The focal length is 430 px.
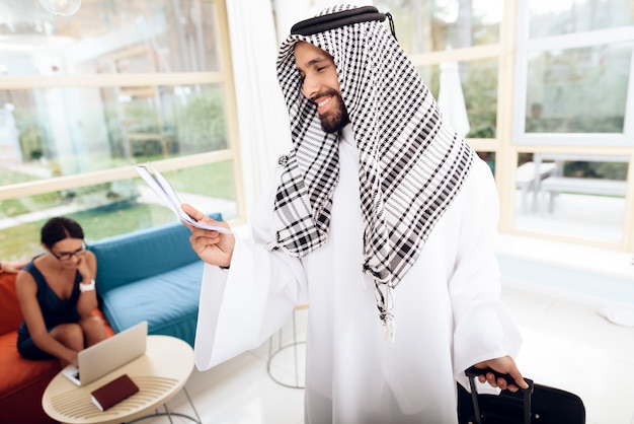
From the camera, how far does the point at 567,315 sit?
3.01 metres

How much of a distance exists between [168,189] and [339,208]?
0.47 meters

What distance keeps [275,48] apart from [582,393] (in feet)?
10.4

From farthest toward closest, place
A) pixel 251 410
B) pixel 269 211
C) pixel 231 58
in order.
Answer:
1. pixel 231 58
2. pixel 251 410
3. pixel 269 211

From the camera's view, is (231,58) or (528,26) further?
(231,58)

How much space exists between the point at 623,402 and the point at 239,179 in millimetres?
3244

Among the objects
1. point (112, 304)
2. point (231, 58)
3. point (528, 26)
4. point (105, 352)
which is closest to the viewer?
point (105, 352)

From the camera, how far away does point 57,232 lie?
2.15 metres

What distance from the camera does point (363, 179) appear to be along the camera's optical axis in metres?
1.08

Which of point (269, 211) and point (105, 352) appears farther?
point (105, 352)

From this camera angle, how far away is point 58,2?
222cm

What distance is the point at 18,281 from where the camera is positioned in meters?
2.13

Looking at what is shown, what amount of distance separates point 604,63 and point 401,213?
273 cm

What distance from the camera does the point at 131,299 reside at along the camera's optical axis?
107 inches

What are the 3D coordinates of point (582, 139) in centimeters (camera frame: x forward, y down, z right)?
(310, -53, 193)

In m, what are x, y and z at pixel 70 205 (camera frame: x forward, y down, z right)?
(3.08, -0.05, -1.78)

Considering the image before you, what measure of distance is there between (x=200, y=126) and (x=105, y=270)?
59.9 inches

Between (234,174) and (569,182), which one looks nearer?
(569,182)

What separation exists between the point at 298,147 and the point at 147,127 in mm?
2561

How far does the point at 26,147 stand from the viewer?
2.87 m

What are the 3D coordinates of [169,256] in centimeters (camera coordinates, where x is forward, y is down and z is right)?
(320, 33, -111)

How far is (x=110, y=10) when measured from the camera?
3.17 metres

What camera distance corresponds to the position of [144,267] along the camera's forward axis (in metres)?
3.06
